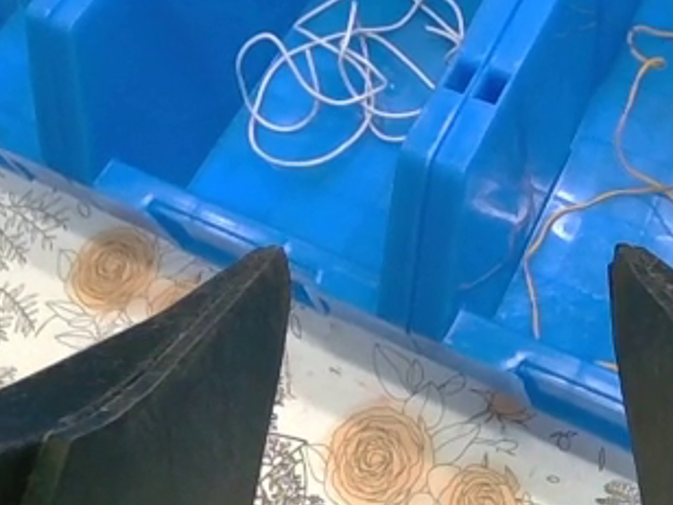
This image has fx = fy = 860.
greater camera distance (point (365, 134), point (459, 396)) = point (365, 134)
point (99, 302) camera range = 38.9 centimetres
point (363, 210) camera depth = 37.3 centimetres
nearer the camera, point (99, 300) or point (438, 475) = point (438, 475)
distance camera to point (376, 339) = 35.2 centimetres
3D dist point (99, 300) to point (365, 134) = 13.5 centimetres
